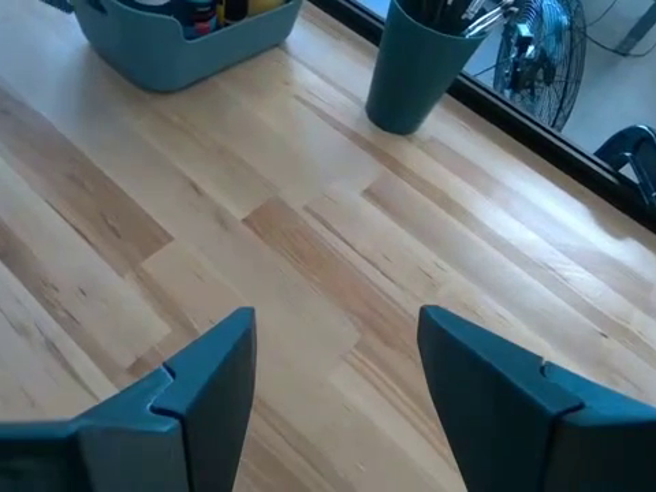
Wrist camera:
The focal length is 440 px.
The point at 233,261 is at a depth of 0.301 m.
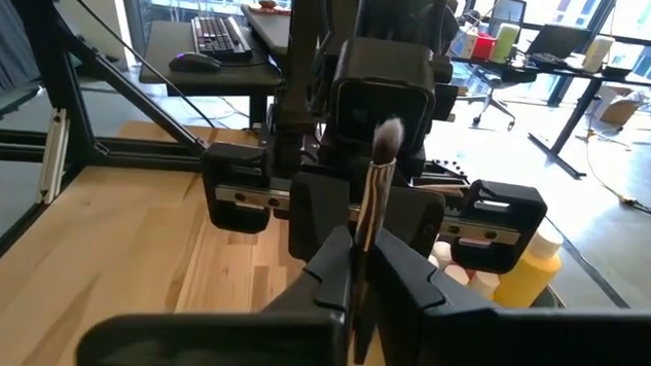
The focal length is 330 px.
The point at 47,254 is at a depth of 0.439 m.
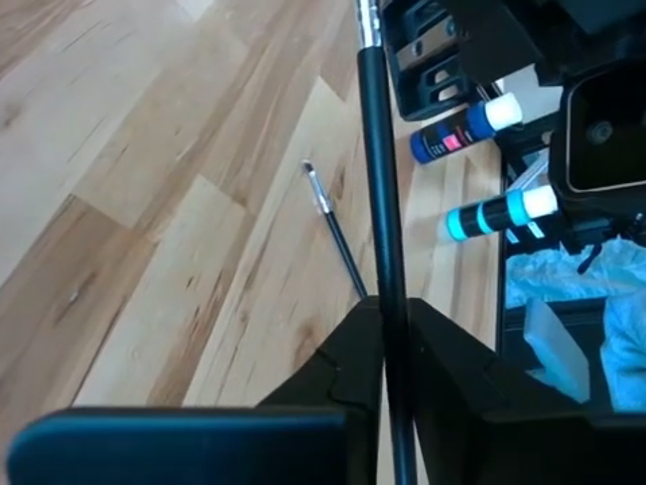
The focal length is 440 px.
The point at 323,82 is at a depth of 0.345 m.
